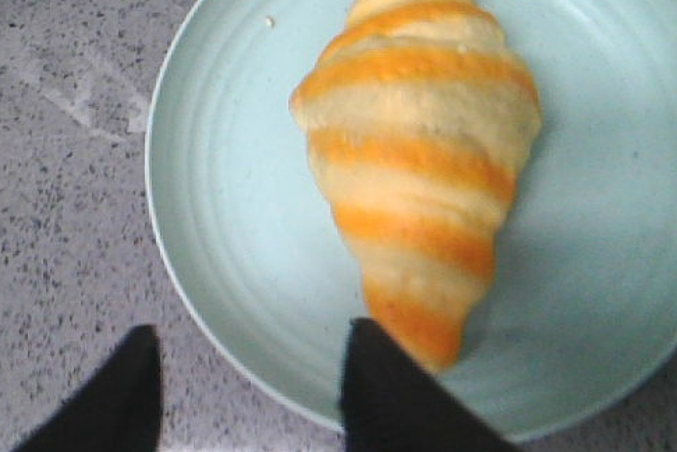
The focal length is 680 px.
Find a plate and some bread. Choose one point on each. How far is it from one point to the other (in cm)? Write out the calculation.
Plate: at (591, 303), depth ≈ 23.3 cm
Bread: at (417, 105), depth ≈ 21.4 cm
Difference in the image plane ≈ 9.0 cm
Depth difference = 23.3 - 21.4 = 1.9 cm
Total distance = sqrt(difference in the image plane^2 + depth difference^2) = sqrt(9.0^2 + 1.9^2) = 9.2 cm
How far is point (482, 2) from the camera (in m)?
0.27
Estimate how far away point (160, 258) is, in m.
0.27
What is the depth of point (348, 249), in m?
0.26
